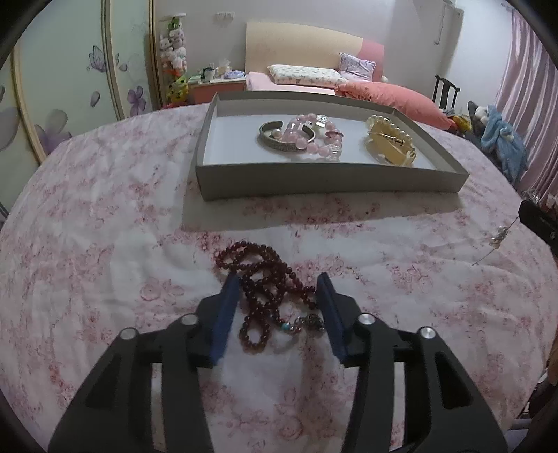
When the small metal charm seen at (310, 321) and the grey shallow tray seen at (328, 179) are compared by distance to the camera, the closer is the small metal charm.
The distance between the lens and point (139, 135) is 25.1 cm.
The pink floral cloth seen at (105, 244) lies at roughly 13.3 cm from the camera.
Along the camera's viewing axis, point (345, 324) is 7.5 cm out.
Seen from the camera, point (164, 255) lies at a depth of 13.5 cm.
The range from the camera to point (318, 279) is 11.5 cm.
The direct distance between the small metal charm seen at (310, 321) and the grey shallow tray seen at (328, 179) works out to 11.3 cm.
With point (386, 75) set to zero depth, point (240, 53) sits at -31.9 cm.
